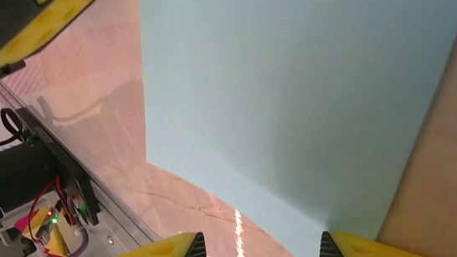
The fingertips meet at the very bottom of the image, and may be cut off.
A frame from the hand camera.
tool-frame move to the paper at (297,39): Right: 0.8 cm; up: 5.6 cm; forward: 1.0 cm
